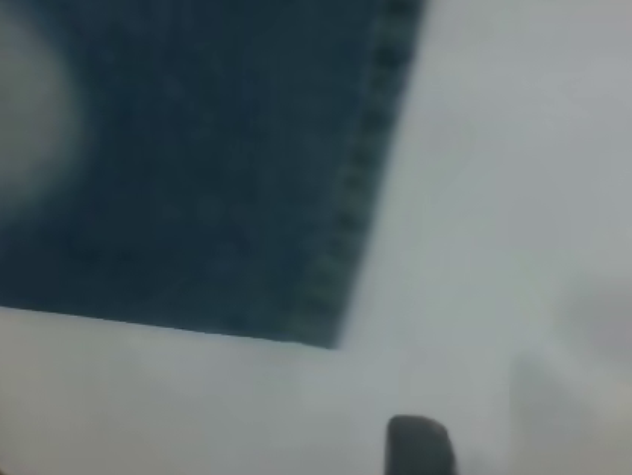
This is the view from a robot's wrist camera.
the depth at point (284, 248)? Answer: I'd say 36.2 cm.
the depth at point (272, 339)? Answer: I'd say 36.0 cm.
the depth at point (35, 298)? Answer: I'd say 37.5 cm.
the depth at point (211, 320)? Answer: I'd say 36.3 cm.
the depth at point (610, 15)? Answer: I'd say 35.3 cm.
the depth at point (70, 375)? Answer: I'd say 37.1 cm.
